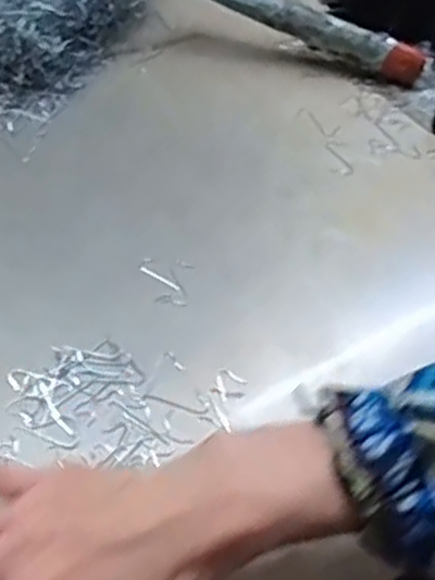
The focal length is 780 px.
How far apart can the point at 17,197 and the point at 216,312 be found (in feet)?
0.526

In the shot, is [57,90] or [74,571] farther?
[57,90]

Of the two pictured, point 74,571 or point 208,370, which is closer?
point 74,571

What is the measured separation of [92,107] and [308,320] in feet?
0.794

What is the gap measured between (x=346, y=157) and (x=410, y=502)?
1.046 feet

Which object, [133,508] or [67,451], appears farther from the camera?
[67,451]

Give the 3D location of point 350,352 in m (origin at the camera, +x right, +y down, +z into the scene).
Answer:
(0.073, 0.034, 0.456)

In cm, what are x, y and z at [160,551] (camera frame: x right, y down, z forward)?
(-2.3, 10.1, 30.9)

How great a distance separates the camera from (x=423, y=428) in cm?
30.1

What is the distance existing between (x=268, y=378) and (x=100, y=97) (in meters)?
0.275

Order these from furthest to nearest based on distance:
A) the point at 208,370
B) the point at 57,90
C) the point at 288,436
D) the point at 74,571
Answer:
the point at 57,90, the point at 208,370, the point at 288,436, the point at 74,571

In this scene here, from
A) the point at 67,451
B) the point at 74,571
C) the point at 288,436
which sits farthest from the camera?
the point at 67,451

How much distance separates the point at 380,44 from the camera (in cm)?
60.6

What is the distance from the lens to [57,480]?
353 millimetres

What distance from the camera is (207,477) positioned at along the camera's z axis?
329mm

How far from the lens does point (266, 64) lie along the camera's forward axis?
0.628 m

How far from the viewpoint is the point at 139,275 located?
48.1 cm

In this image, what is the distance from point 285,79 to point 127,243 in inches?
8.38

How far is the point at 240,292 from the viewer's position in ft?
1.577

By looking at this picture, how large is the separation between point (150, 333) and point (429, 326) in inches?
6.33

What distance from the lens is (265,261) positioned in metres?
0.502

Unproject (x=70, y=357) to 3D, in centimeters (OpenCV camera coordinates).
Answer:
(-8.3, 3.8, 43.4)

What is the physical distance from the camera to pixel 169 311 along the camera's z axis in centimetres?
46.4
